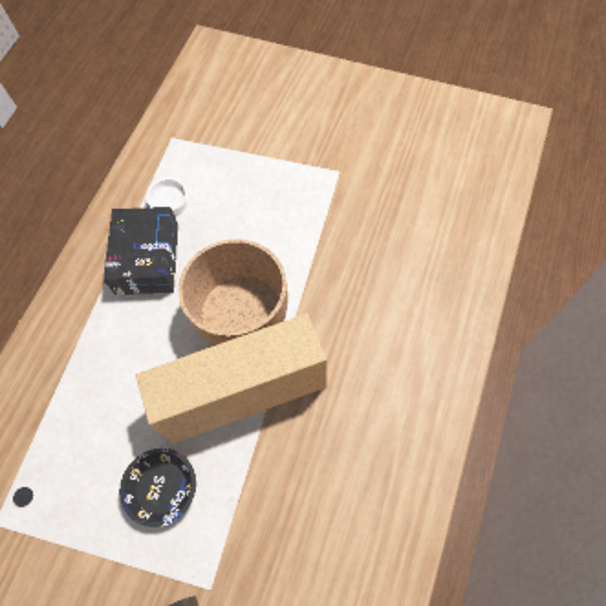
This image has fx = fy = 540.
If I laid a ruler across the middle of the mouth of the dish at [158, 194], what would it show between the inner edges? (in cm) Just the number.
5

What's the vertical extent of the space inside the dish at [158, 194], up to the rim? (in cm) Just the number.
1

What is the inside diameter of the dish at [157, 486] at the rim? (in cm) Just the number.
7

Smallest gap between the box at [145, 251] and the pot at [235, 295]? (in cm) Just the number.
3

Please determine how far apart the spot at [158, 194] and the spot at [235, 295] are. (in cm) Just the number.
18

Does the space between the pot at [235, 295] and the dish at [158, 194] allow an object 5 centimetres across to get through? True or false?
true

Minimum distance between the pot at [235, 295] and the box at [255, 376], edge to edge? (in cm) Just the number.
1

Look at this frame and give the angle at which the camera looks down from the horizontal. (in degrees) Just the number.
63

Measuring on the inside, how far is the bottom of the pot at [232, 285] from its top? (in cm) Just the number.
7

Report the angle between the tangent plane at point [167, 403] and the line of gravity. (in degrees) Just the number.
90

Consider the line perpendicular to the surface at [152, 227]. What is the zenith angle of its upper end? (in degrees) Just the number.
0

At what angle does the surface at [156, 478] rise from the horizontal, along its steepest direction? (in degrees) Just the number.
0

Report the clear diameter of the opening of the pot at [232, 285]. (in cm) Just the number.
11

